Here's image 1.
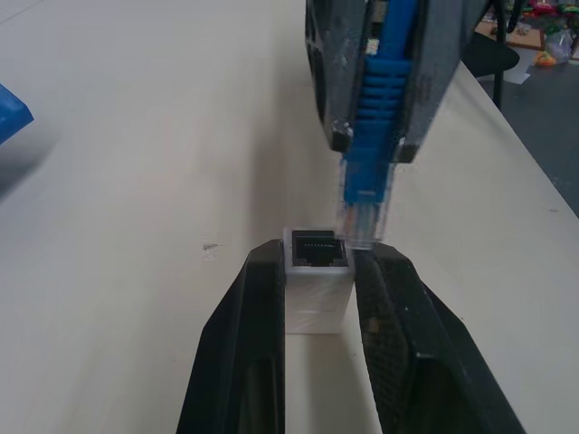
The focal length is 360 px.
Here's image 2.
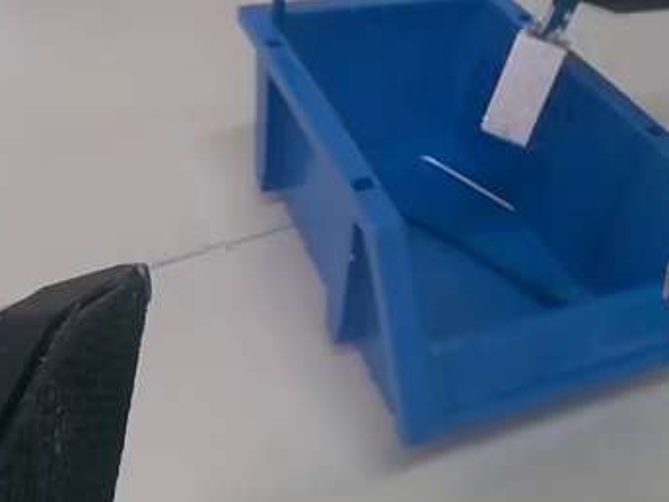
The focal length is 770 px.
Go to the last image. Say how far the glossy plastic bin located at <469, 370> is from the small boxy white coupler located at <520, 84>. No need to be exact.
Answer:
Somewhere around 11 cm.
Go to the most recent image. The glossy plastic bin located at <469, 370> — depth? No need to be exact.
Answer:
23 cm, roughly.
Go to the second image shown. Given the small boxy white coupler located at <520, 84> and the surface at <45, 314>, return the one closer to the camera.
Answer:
The nearer one is the surface at <45, 314>.
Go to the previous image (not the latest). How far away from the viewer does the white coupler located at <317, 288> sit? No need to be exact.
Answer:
10 cm from the camera.
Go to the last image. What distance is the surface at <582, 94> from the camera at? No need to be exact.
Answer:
Around 28 cm.
